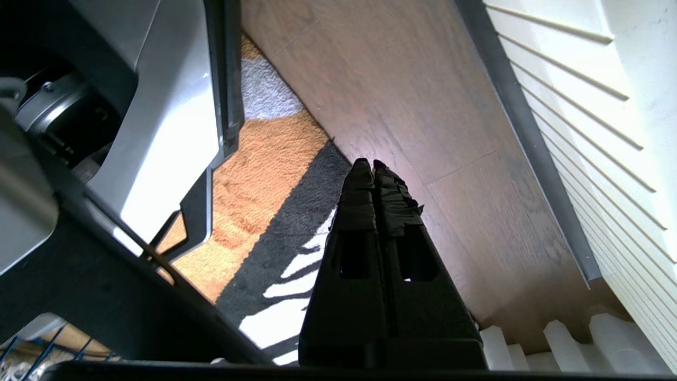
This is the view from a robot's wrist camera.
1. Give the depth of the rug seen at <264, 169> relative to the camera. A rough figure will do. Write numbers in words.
sixty centimetres
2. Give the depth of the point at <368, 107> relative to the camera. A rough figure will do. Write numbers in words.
fifty-four centimetres
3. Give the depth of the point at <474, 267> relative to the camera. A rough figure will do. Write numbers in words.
sixty-nine centimetres
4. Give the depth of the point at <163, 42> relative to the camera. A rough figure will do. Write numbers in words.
twenty-seven centimetres
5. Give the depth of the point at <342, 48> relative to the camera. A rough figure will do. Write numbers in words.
fifty centimetres
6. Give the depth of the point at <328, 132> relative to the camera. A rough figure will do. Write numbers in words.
fifty-seven centimetres
